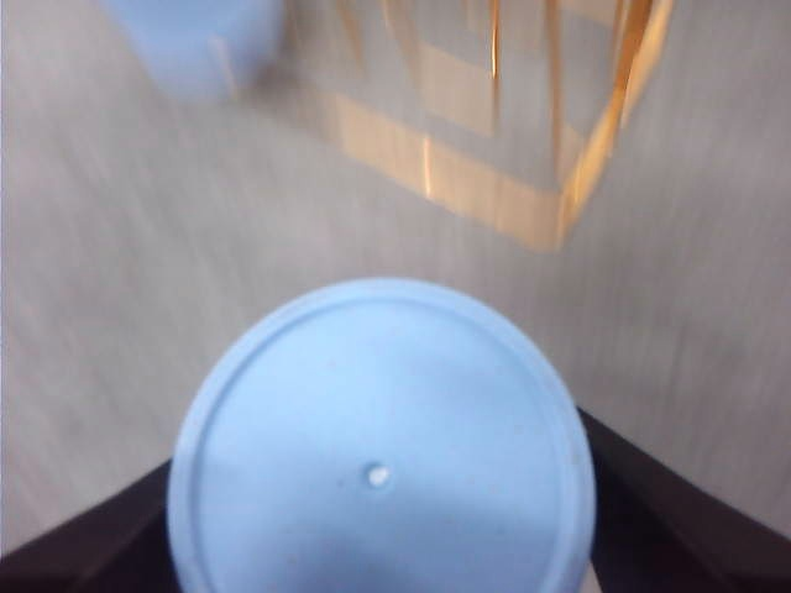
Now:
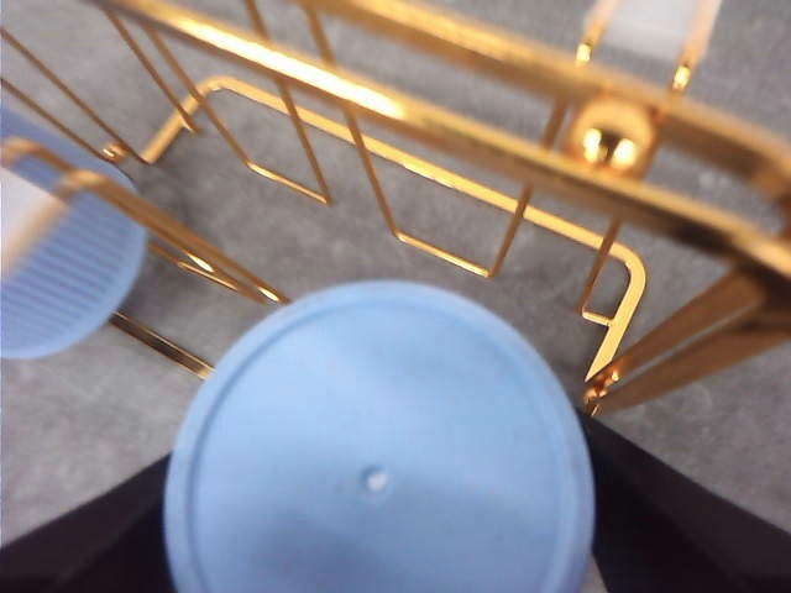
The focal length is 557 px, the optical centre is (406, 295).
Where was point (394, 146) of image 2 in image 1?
out of view
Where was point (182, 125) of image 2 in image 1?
out of view
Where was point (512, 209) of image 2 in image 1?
out of view
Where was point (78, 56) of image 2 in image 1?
out of view
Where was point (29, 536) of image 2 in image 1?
on the gripper
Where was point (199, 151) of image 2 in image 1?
out of view
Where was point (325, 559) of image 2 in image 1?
moved
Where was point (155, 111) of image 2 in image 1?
out of view
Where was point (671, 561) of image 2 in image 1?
on the gripper
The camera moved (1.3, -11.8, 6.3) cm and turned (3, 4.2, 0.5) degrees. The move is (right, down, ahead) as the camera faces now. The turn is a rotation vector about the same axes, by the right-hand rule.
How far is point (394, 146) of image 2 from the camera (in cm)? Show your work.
Same point in image 1: out of view, so can't triangulate
Depth ~ 25.4 cm
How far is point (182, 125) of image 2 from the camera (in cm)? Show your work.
Same point in image 1: out of view, so can't triangulate
Depth ~ 27.1 cm
